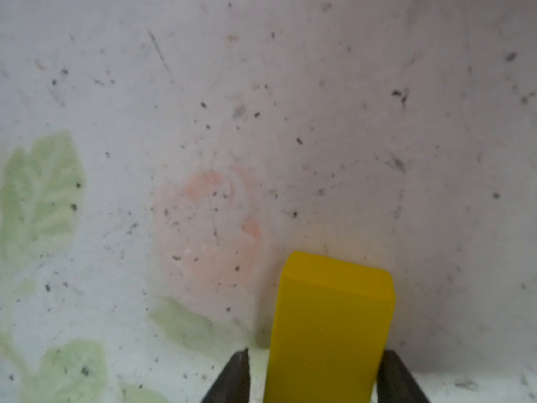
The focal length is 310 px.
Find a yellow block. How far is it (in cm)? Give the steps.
Pixel: (336, 299)
Endpoints: (270, 351), (378, 366)
Size in the image = √((378 - 270)² + (366 - 351)²) = 109 px
Real size ≈ 2.9 cm
Depth = focal length × real size / size in the image = 310 × 2.9 / 109 = 8.2 cm
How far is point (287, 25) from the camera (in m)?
0.080
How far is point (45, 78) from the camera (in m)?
0.093
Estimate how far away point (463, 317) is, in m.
0.091
